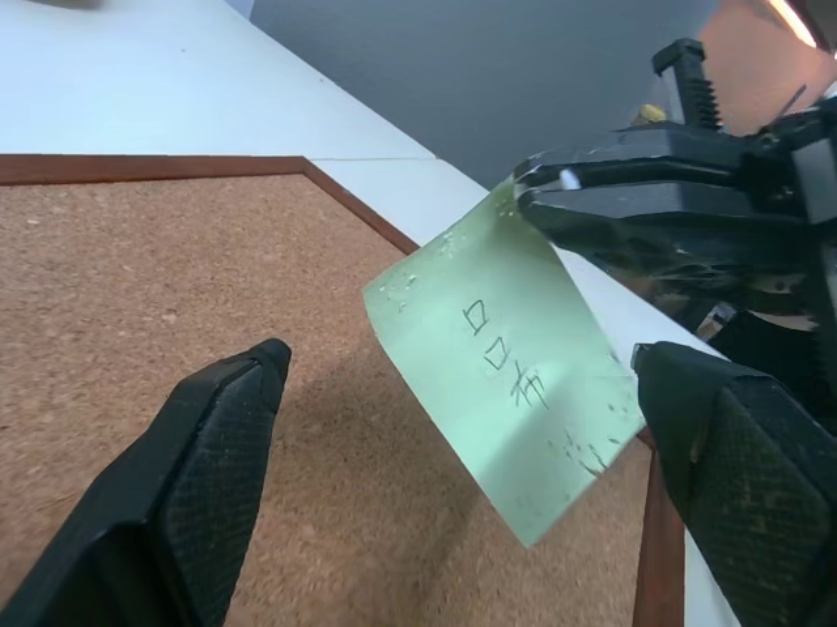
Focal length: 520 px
width (the green note at (487, 327)) = 4.5 cm
the green note at (487, 327) length = 6.9 cm
sensor-to-green note at (487, 327) distance = 12.2 cm
